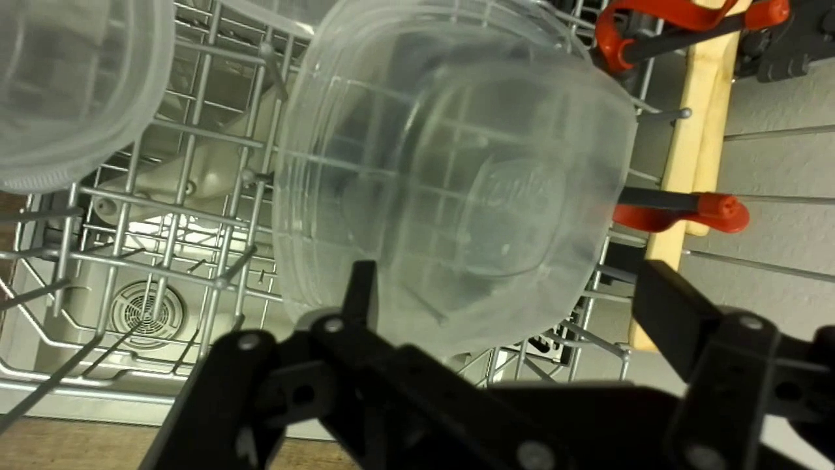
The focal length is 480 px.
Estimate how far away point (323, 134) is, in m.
0.187
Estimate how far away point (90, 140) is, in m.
0.154
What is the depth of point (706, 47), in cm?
29.1
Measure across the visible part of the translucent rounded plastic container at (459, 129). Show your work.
Actual size ≈ 15.6 cm
Edges: (283, 124), (611, 213)
Apparent size = √((611 - 283)² + (213 - 124)²) = 340 px
